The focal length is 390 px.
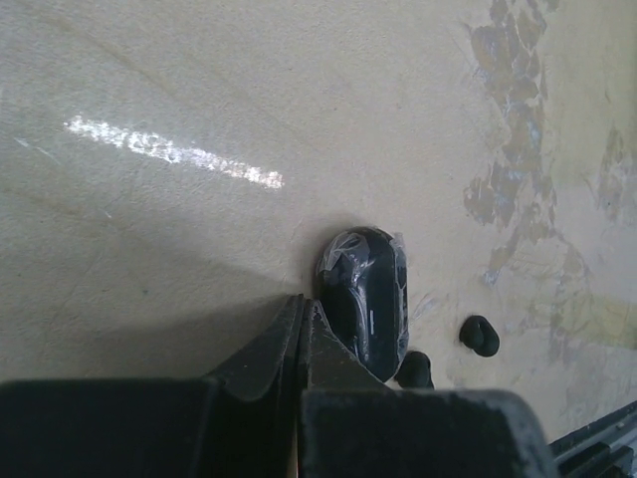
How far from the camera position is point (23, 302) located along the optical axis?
0.10 meters

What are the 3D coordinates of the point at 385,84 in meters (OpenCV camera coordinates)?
(0.027, -0.069, 0.169)

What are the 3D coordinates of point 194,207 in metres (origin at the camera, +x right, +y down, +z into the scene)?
(-0.041, -0.011, 0.123)

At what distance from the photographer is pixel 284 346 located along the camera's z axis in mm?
98

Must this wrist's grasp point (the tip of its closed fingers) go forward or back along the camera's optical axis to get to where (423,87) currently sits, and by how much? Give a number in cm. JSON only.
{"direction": "forward", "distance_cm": 3.6}

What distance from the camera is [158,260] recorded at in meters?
0.12

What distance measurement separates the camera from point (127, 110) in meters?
0.11

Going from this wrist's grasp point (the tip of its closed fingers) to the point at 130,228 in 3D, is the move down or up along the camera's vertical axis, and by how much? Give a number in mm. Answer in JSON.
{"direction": "up", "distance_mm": 28}

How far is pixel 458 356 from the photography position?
0.23 m

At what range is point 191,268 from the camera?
0.12 metres

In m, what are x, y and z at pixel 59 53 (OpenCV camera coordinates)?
(-0.067, -0.048, 0.097)

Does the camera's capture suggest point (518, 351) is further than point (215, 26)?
Yes

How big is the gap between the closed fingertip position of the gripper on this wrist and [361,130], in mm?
77

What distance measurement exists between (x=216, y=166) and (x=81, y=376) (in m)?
0.07

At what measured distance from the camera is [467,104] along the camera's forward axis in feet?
0.68

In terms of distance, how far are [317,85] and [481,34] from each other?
0.12m

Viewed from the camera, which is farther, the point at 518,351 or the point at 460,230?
the point at 518,351

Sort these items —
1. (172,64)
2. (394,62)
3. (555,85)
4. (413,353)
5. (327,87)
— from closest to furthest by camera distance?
1. (172,64)
2. (327,87)
3. (394,62)
4. (413,353)
5. (555,85)

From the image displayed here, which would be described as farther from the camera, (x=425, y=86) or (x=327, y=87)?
(x=425, y=86)

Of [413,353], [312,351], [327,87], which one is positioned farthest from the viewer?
[413,353]

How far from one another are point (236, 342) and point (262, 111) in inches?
3.14

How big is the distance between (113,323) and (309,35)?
0.387 ft

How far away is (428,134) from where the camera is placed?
7.50 inches

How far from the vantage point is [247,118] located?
0.13m

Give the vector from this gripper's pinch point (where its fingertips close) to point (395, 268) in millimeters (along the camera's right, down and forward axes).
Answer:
(35, -14, 0)

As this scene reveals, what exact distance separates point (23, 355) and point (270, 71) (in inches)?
4.41
